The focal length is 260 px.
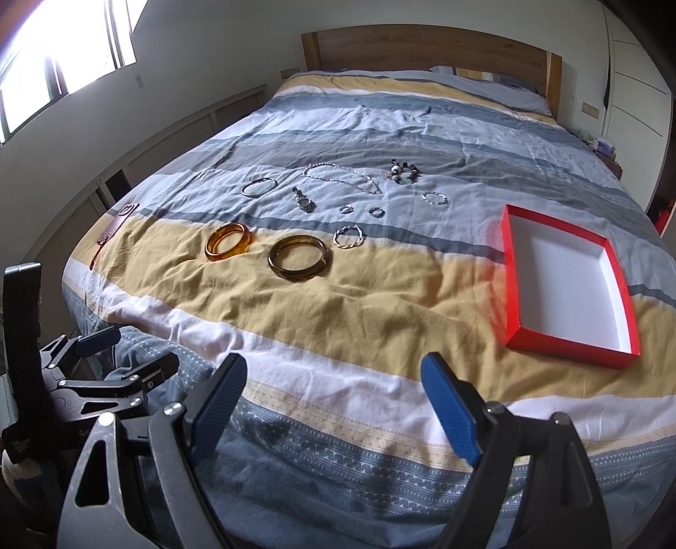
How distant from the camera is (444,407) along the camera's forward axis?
8.9 cm

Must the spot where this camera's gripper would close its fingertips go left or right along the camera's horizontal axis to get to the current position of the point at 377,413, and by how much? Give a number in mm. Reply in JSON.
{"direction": "right", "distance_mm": 35}

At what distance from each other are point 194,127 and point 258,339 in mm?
1709

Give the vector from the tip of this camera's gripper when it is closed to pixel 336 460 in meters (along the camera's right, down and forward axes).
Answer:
(0.001, 0.099, 0.037)

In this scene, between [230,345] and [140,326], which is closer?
[230,345]

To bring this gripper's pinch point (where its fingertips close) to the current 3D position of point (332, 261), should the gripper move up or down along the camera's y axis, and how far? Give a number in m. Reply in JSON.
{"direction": "up", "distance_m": 0.064}

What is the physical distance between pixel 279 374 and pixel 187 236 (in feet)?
1.068

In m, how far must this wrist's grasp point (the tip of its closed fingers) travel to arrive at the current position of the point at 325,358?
0.106

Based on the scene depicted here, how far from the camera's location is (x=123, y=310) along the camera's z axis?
11.25 inches

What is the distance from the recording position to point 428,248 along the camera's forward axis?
30.8cm

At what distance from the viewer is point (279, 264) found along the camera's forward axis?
0.317 metres

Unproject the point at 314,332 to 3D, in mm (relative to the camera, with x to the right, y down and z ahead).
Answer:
(-18, 45, 240)

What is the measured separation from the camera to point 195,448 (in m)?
0.061

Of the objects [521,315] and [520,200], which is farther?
[520,200]

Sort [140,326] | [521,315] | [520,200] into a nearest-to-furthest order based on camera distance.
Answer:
[521,315]
[140,326]
[520,200]

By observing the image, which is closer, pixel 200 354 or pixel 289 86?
pixel 200 354

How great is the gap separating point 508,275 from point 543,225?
137mm

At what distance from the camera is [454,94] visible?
97.6 centimetres

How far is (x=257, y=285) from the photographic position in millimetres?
282

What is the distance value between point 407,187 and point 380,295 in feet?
0.780

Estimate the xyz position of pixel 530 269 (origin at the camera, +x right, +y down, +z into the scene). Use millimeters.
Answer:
(256, -20, 268)

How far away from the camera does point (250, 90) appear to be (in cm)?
158.5

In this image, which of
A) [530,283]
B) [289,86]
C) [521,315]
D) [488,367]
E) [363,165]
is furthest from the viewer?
[289,86]

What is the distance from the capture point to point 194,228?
411 mm

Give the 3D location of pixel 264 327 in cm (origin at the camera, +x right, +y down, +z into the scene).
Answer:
(-7.0, 4.3, 25.3)

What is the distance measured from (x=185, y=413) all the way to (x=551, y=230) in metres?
0.447

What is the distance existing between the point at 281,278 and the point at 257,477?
0.702ft
